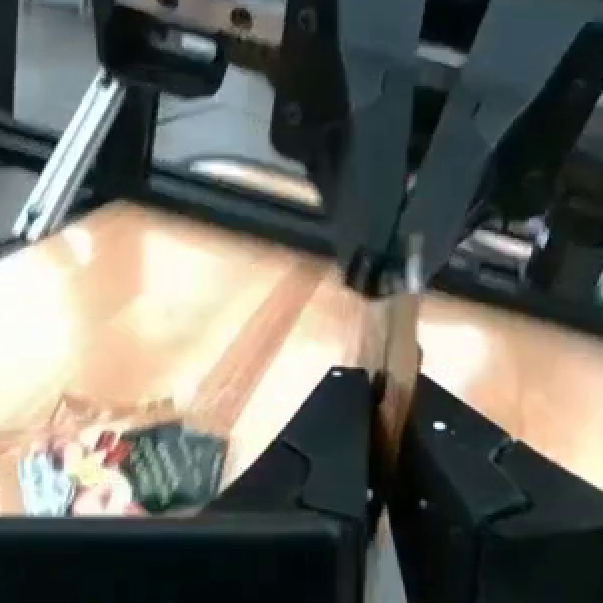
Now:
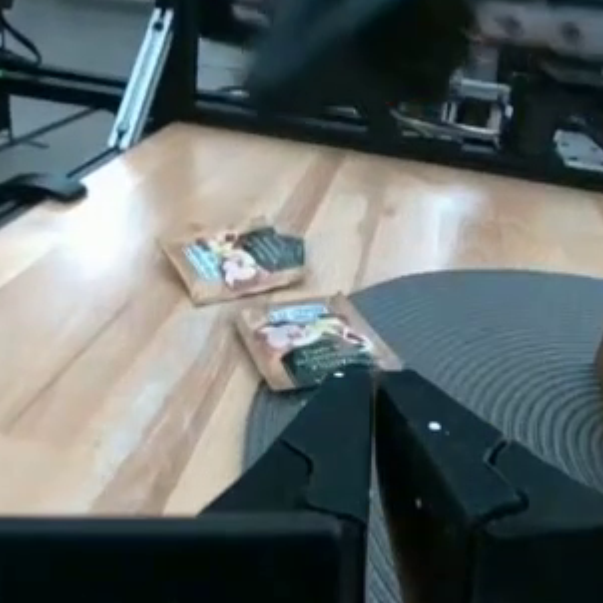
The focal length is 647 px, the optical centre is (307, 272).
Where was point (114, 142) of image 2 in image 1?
[21, 229]
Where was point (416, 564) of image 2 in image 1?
on the gripper
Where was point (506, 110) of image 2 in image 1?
[539, 237]
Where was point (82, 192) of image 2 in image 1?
out of view
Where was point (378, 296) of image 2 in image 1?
hidden
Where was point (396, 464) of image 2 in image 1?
on the gripper
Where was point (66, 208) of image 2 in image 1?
out of view
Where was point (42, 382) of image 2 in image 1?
out of view
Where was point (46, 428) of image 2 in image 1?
out of view
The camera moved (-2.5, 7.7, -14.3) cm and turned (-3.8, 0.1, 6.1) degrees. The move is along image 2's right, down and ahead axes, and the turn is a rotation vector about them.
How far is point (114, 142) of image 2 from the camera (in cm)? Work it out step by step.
In image 1: (21, 229)
Lens distortion: small
With the camera's turn undone = (21, 229) rotated by (3.8, -0.1, -6.1) degrees = (13, 217)
Disparity in x = 13 − 114 = -101 px
Pixels from centre = 13 − 307 = -294 px
Depth = (focal length × move right − pixels from centre × move ahead) ÷ disparity = (647 × (-2.5) − (-294) × (-14.3)) ÷ (-101) = (-1617.5 − 4204.2) ÷ (-101) = -5821.7 ÷ (-101) = 57.6 cm
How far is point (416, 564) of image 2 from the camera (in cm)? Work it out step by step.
In image 1: it moves with the camera, so can't triangulate
Depth ≈ 8.0 cm
